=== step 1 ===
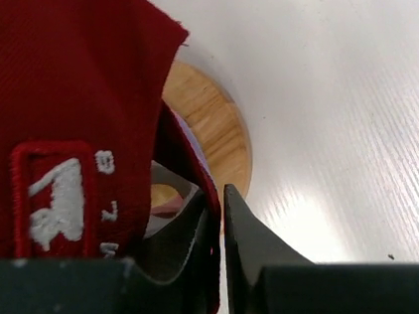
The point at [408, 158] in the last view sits 250 mm from the camera.
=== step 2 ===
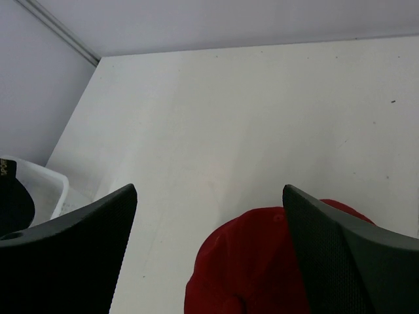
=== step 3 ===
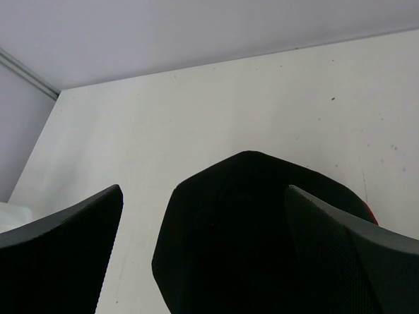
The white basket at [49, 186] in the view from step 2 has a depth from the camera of 649 mm.
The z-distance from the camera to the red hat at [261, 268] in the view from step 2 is 165 mm.
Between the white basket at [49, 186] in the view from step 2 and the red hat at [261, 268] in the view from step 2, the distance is 661 mm.
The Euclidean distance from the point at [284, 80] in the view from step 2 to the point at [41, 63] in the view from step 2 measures 704 mm.
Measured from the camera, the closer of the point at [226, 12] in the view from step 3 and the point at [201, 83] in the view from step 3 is the point at [226, 12] in the view from step 3.
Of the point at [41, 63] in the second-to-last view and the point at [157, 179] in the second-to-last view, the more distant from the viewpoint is the point at [41, 63] in the second-to-last view.
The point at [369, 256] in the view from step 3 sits 73 mm from the camera.
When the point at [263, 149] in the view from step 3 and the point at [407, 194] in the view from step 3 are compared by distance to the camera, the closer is the point at [407, 194] in the view from step 3.
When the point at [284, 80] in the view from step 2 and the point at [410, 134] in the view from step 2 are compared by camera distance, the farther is the point at [284, 80] in the view from step 2.
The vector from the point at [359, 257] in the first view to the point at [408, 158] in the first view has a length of 76 mm.
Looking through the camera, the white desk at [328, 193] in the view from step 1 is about 268 mm away.
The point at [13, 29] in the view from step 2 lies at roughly 681 mm from the camera.
